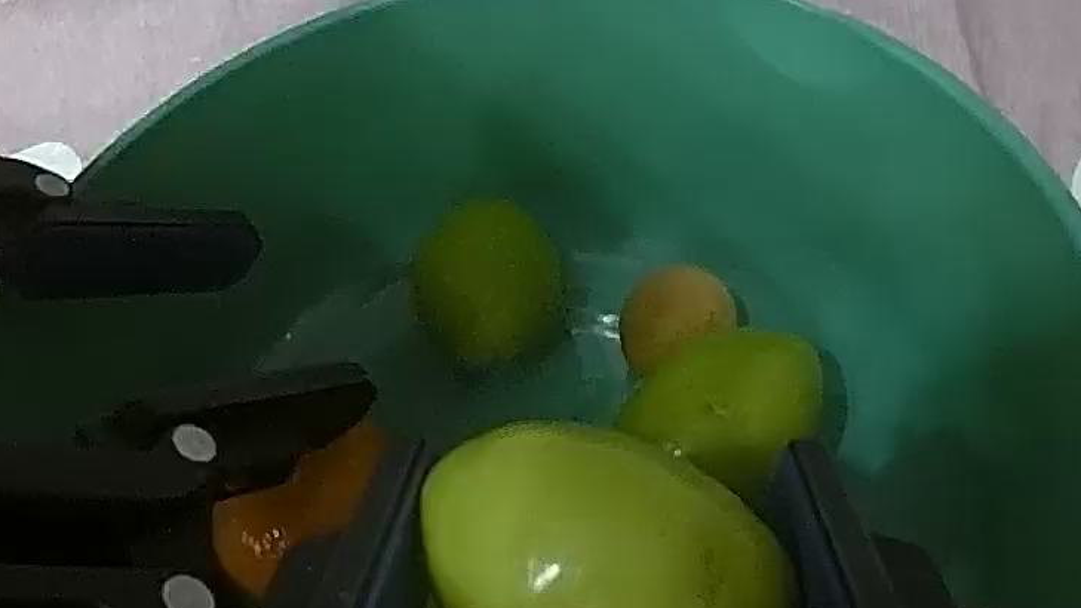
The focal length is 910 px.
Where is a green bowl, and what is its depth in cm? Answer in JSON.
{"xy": [761, 138], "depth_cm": 19.7}
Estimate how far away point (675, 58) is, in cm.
19.8
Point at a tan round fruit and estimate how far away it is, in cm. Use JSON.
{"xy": [670, 304], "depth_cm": 20.2}
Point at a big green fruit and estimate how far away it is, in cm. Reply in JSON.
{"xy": [596, 573], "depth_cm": 8.9}
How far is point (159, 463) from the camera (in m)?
0.112
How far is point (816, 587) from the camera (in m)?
0.091
